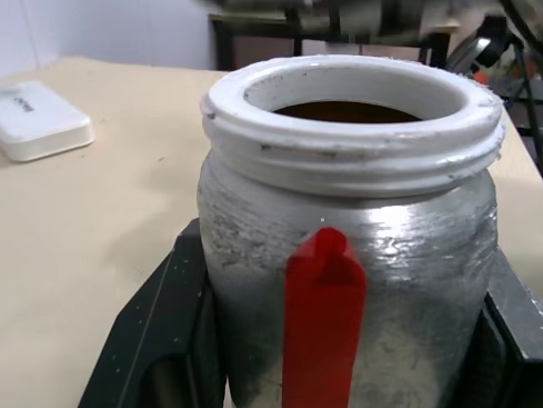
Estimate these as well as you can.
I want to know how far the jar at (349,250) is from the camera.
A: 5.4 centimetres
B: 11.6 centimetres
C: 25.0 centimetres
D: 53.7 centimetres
A
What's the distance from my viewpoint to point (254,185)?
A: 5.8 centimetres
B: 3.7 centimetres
A
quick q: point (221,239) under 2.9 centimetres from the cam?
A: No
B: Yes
A
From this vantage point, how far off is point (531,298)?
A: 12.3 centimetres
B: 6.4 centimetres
B
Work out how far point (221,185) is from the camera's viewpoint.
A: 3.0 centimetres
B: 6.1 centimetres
B
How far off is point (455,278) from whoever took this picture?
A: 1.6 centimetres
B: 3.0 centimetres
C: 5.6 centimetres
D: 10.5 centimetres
C
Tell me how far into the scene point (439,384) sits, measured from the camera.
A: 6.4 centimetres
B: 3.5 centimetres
A
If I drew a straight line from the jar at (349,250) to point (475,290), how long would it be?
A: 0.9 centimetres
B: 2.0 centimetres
B
